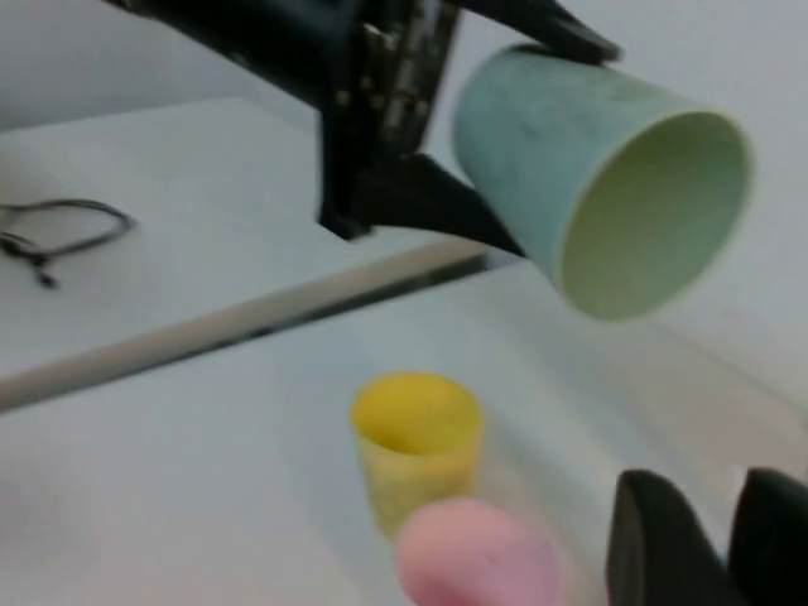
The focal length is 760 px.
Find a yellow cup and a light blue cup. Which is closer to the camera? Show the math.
Yellow cup: at (417, 422), depth: about 48.5 cm
Light blue cup: at (615, 177), depth: about 25.5 cm
Depths: 25.5 < 48.5
Closer to the camera: light blue cup
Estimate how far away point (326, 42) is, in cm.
28.8
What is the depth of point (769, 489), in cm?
10.9
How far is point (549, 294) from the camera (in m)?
0.761
